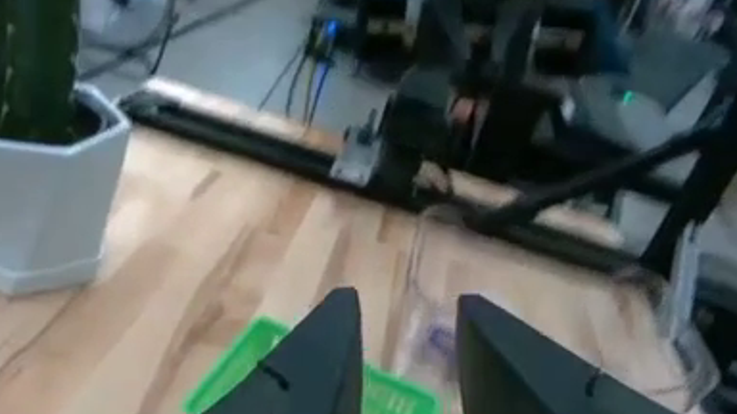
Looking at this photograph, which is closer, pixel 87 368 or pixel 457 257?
pixel 87 368

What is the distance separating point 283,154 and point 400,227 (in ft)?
0.623

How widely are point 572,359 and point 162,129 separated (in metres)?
0.795

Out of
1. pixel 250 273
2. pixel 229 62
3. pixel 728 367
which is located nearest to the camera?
pixel 250 273

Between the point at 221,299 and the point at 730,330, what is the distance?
27.35 inches

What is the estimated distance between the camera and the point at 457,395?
21.08 inches

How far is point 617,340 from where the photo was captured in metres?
0.674

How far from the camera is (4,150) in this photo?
17.08 inches

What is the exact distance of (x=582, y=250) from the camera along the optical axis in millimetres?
823

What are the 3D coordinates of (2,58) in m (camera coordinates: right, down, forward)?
(-0.255, -0.104, 0.427)

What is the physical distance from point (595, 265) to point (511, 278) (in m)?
0.145

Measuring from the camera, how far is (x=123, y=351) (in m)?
0.482

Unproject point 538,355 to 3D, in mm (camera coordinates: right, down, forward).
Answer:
(22, 19, 81)

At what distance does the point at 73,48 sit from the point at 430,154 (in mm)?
448

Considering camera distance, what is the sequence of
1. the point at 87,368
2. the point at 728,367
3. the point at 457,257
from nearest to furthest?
1. the point at 87,368
2. the point at 457,257
3. the point at 728,367

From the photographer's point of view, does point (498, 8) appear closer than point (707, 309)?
Yes

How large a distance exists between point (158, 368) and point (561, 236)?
0.563m

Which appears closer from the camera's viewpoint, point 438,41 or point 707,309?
point 438,41

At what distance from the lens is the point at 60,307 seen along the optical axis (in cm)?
50.5

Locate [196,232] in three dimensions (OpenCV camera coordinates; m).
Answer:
(-0.178, 0.027, 0.639)

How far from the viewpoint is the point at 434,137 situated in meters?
0.776

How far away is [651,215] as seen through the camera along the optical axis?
0.897 metres

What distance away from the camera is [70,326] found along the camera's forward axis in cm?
48.9
